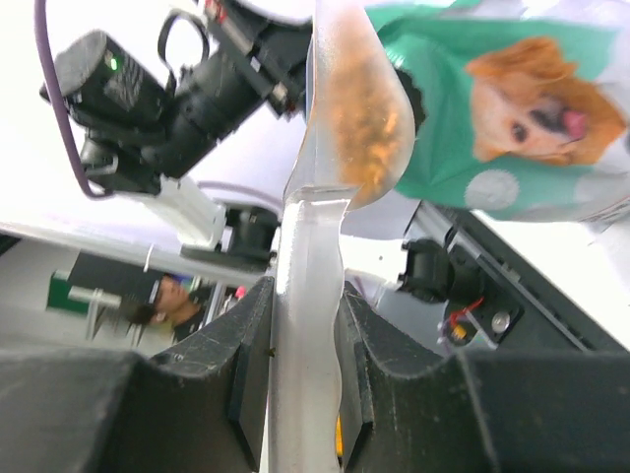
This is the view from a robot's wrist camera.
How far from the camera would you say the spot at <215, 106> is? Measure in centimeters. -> About 30.4 centimeters from the camera.
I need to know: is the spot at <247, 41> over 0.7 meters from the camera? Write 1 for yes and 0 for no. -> 0
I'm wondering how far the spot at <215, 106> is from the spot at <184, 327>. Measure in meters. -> My estimate is 1.478 meters.
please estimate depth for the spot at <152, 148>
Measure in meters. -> The spot at <152, 148> sits about 0.308 meters away.
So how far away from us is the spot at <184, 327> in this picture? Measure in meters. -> The spot at <184, 327> sits about 1.621 meters away.
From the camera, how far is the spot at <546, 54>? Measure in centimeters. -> Somewhere near 23.9 centimeters.
